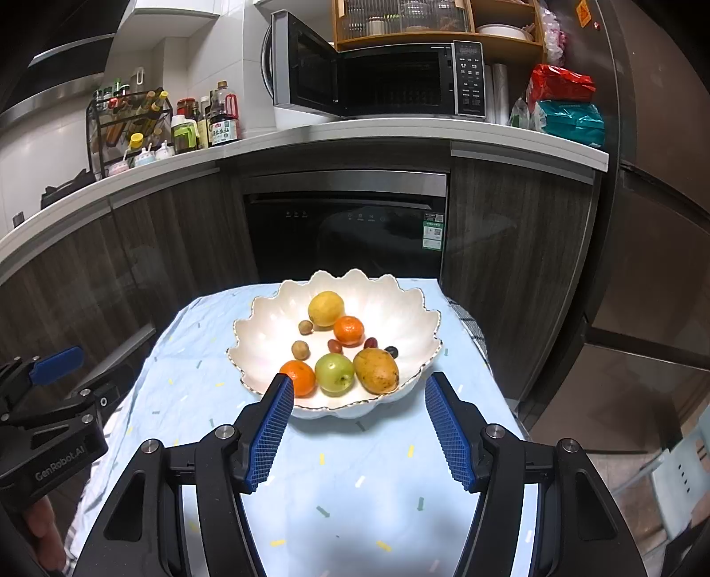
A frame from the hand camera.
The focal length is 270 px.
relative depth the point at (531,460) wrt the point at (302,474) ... -18 cm
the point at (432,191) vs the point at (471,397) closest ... The point at (471,397)
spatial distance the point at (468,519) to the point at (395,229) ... 56 cm
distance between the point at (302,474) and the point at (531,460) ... 25 cm
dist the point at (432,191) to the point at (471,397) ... 41 cm
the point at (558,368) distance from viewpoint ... 53 cm
